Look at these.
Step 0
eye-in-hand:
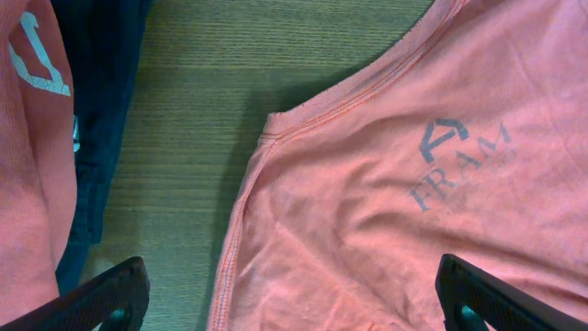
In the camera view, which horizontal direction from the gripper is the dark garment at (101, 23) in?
left
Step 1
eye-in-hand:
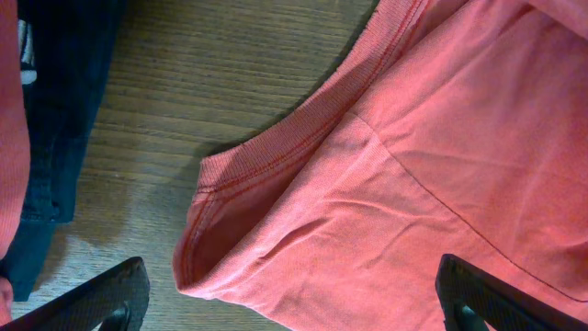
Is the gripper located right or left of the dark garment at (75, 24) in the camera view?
right
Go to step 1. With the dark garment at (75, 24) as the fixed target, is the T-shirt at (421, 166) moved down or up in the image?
up
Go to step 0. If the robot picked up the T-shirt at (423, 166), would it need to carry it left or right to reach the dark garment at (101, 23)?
left
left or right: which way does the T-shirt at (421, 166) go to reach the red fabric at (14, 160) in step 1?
left
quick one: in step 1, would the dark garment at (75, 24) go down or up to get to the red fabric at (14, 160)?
down
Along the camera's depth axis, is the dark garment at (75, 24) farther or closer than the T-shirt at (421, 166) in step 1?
closer
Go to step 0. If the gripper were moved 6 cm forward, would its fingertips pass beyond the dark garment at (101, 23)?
no
